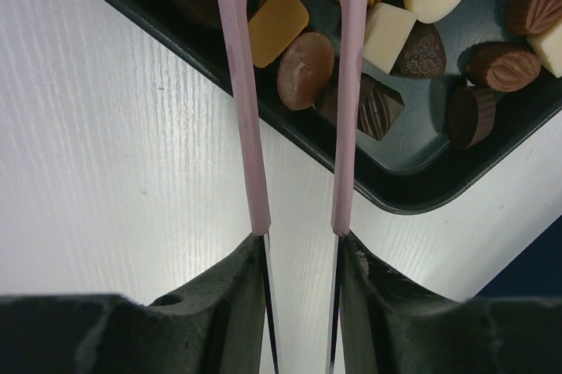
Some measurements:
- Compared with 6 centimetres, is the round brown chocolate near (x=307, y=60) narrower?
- yes
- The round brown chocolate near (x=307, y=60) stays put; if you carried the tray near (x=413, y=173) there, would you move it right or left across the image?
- left
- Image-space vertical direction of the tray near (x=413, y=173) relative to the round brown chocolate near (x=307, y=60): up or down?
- down
